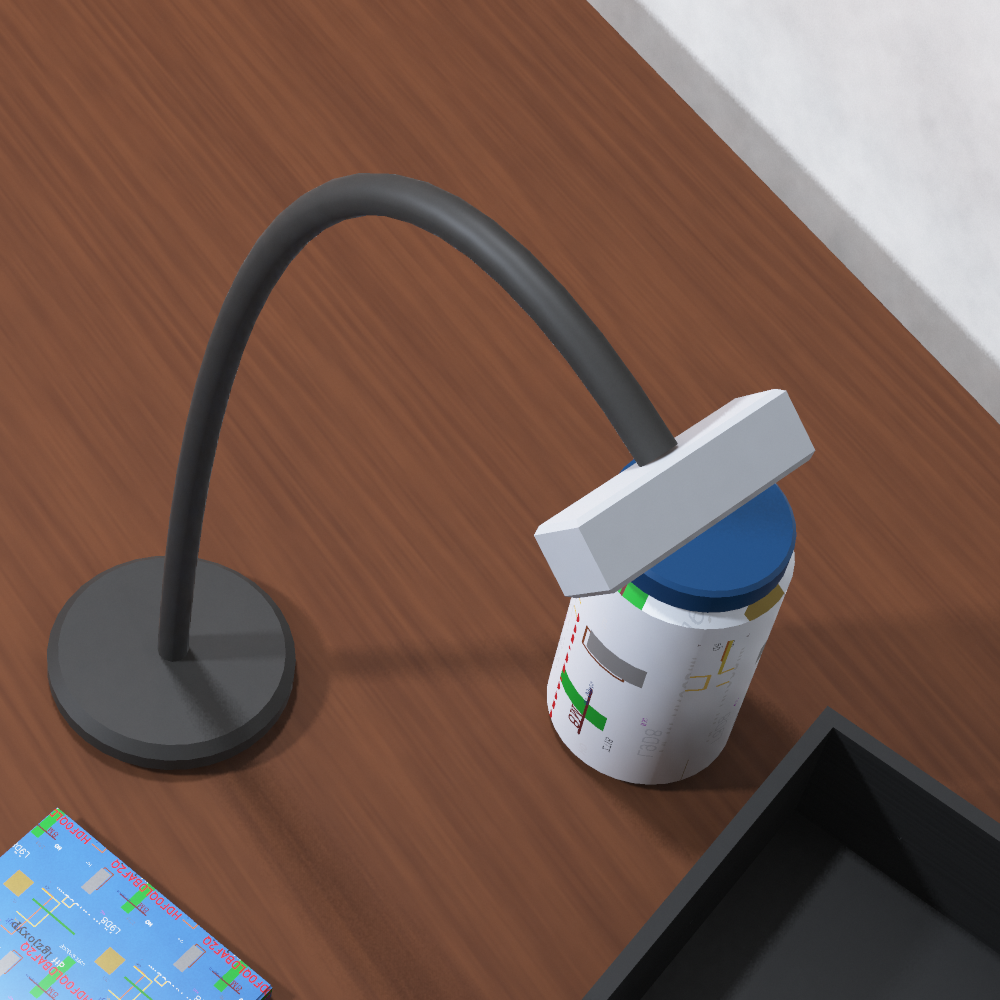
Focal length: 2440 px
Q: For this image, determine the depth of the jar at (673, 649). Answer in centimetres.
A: 103.9 centimetres
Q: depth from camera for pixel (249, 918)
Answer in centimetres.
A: 106.1 centimetres
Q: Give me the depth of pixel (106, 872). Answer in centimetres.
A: 105.4 centimetres
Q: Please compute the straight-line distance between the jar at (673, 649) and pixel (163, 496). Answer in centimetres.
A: 29.2 centimetres
